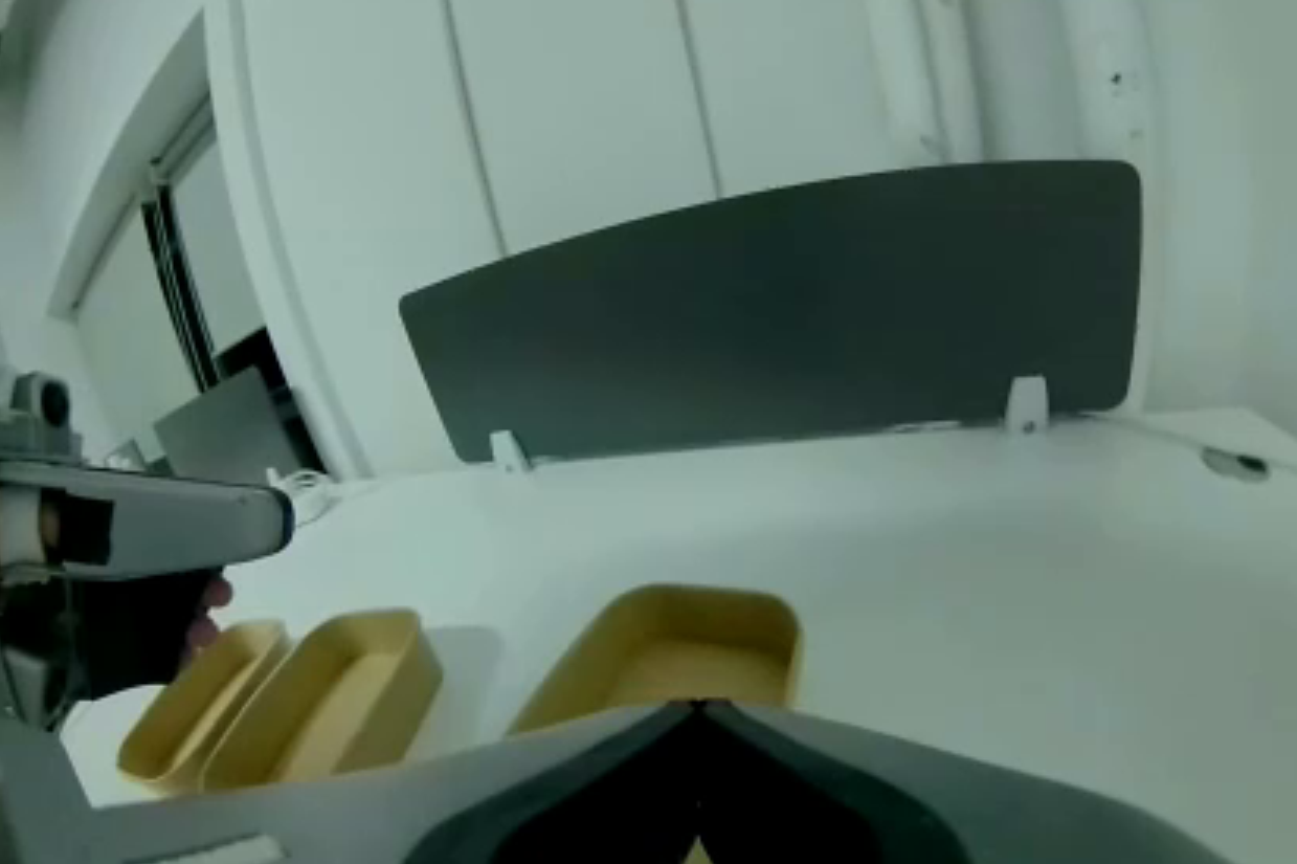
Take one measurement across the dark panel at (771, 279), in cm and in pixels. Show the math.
Actual span ≈ 24.7 cm
Edge pixels: (766, 188), (782, 442)
Span in the image = √((782 − 766)² + (442 − 188)²) = 255 px
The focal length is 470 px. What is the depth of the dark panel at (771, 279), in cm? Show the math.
Depth = focal length × actual span ÷ span in the image = 470 × 24.7 ÷ 255 = 45.5 cm
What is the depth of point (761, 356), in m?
0.454
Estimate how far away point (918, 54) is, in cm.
31.3
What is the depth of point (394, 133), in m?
0.523
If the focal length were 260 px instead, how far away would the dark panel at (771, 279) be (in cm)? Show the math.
Depth = focal length × actual span ÷ span in the image = 260 × 24.7 ÷ 255 = 25.2 cm
